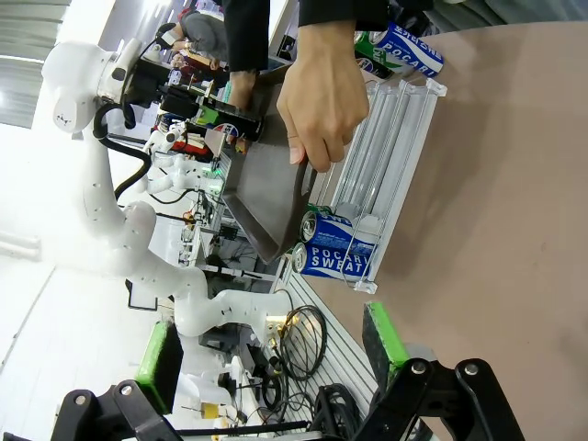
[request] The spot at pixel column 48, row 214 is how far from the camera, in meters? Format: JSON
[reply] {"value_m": 3.552}
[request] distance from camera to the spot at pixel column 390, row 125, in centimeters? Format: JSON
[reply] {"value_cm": 60.6}
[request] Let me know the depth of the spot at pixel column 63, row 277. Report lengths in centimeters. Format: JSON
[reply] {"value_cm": 346.3}
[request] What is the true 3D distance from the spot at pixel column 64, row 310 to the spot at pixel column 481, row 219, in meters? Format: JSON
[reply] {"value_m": 3.829}
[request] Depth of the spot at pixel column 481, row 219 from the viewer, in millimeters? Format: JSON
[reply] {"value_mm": 399}
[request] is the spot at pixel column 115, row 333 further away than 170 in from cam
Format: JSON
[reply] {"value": false}
